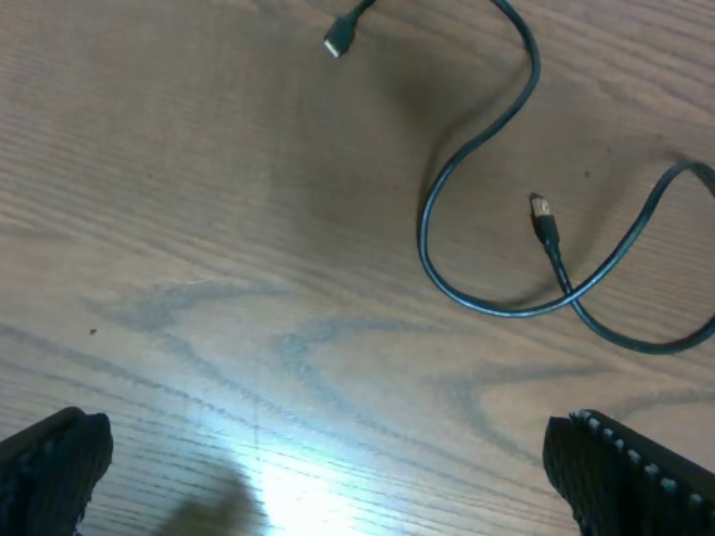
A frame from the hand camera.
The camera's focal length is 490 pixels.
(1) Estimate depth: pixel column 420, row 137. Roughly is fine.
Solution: Around 13 inches
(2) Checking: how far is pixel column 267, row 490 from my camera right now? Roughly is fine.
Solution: Around 12 inches
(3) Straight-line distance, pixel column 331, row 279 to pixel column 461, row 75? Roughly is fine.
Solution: Around 7 inches
